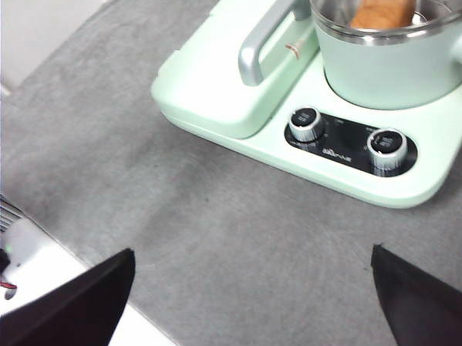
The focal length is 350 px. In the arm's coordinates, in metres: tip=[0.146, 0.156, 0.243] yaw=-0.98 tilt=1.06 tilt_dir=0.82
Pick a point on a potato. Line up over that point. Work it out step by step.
Potato: at (383, 8)
Going straight down, the gripper lands: below the image
Gap right in the image ≈ 0.089 m
Gap up in the image ≈ 0.252 m
Image right, in the arm's axes = (cos(yaw), sin(yaw)) = (cos(-0.98), sin(-0.98)) = (0.557, -0.830)
Image up, in the arm's axes = (-sin(yaw), cos(yaw)) = (0.830, 0.557)
Move = gap right × image right + gap up × image up = 0.089 × (0.557, -0.830) + 0.252 × (0.830, 0.557) = (0.259, 0.066) m
Goal = tip + move = (0.146, 0.156) + (0.259, 0.066) = (0.405, 0.222) m
Length of the move = √(0.259² + 0.066²) = 0.267 m
Lined up to begin with (within 0.02 m)? 0.267 ≥ 0.02, so no
